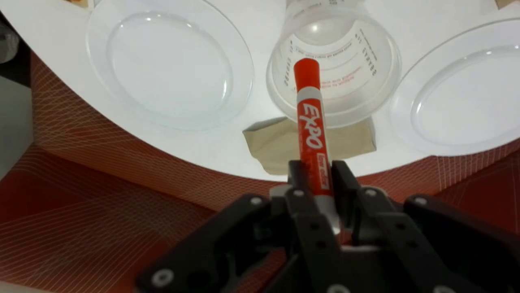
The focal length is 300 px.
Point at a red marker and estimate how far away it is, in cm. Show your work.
Position in the image: (313, 149)
Edges: (299, 148), (326, 145)
Span in the image = sqrt((326 - 299)^2 + (148 - 145)^2) = 27 px
Real span ≈ 1.5 cm
Depth = focal length * real span / span in the image = 300 * 1.5 / 27 = 16.7 cm
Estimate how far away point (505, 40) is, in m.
0.292
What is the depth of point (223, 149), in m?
0.438
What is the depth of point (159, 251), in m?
0.950
